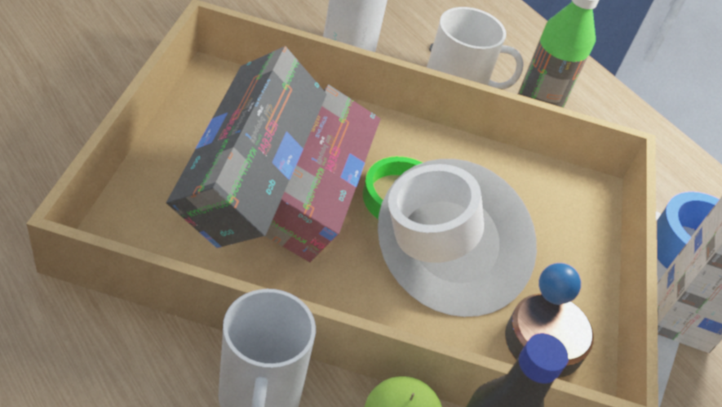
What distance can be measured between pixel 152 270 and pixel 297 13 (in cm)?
54.2

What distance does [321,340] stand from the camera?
2.477 ft

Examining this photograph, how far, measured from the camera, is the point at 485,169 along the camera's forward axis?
2.991 ft

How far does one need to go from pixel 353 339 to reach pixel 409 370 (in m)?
0.06

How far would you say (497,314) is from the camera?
0.85 meters

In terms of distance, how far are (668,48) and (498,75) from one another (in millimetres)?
1663

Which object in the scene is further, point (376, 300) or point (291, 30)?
point (291, 30)

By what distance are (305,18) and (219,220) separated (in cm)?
48.6

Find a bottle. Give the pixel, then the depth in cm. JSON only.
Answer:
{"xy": [560, 54], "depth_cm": 98.4}

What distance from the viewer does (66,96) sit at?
965mm

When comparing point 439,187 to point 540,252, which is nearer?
point 439,187

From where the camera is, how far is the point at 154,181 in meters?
0.90

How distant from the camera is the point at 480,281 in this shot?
0.87m

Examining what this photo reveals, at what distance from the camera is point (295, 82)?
840 millimetres

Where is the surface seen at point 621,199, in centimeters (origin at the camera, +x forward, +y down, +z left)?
(100.5, -0.6, -32.6)

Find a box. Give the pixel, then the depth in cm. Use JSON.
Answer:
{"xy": [249, 150], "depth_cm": 76.6}

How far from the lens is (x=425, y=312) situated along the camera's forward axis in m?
0.84

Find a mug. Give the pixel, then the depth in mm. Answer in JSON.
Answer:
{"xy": [469, 56], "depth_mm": 1010}

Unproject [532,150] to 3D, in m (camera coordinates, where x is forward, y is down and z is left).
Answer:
(1.035, -0.068, -0.221)
